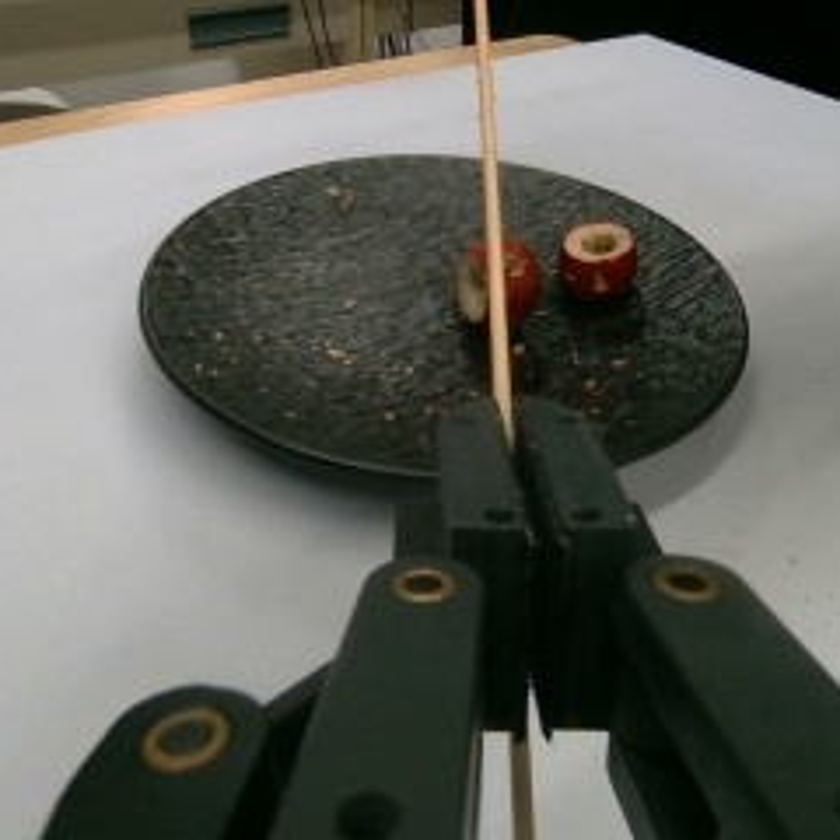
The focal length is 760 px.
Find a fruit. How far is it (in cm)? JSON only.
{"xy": [600, 250], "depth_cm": 28.4}
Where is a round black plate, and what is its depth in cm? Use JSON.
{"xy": [309, 337], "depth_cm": 25.5}
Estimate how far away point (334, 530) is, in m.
0.206
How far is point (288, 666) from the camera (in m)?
0.173
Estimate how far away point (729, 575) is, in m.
0.071
